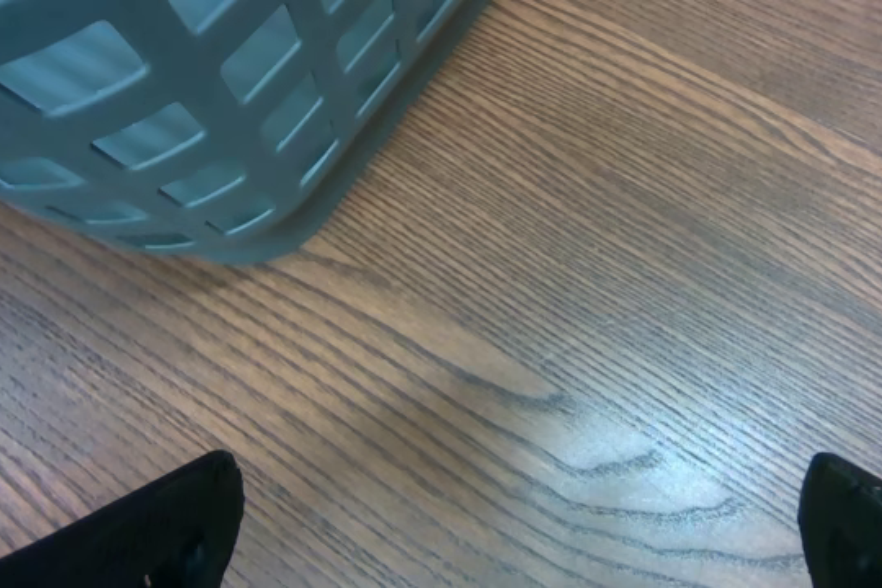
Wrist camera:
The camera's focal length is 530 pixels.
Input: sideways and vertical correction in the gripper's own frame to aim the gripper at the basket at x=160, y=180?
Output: left 8.2 centimeters / up 4.2 centimeters
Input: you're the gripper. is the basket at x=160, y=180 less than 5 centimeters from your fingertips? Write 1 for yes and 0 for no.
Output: 0
